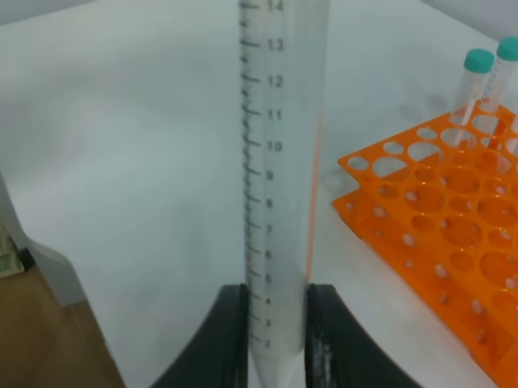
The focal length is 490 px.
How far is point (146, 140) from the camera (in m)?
0.500
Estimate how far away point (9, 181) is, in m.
0.456
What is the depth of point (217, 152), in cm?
48.8
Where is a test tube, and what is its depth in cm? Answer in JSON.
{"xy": [479, 61], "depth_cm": 37.7}
